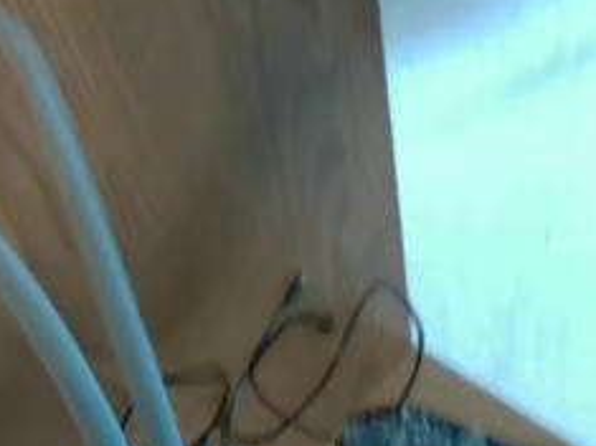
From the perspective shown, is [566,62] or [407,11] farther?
[407,11]

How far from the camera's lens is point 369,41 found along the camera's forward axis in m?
0.654

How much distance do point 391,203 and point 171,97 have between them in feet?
1.249

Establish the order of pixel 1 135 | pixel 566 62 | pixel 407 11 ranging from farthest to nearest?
pixel 407 11
pixel 566 62
pixel 1 135

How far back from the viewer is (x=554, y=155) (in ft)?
2.107

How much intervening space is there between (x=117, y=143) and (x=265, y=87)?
132mm

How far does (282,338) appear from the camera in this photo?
78.3 centimetres

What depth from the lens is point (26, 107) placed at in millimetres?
410

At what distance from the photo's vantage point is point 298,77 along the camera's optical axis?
23.47 inches

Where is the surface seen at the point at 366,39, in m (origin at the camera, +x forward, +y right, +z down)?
(0.648, 0.050, -0.142)

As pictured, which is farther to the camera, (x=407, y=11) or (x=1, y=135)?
(x=407, y=11)

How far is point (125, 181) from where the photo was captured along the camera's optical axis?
50.0 cm

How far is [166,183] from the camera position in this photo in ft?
1.752

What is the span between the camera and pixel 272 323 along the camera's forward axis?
2.471 ft

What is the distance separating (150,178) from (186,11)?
10.9 cm

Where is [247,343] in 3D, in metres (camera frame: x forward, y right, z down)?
(0.732, -0.047, 0.106)

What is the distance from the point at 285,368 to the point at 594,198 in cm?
33.3

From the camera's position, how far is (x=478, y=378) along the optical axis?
3.408ft

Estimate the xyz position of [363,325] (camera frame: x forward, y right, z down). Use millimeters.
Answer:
(935, 69, 113)

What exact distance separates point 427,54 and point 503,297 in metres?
0.307

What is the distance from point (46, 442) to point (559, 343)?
51.4 centimetres

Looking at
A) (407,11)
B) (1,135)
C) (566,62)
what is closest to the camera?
(1,135)
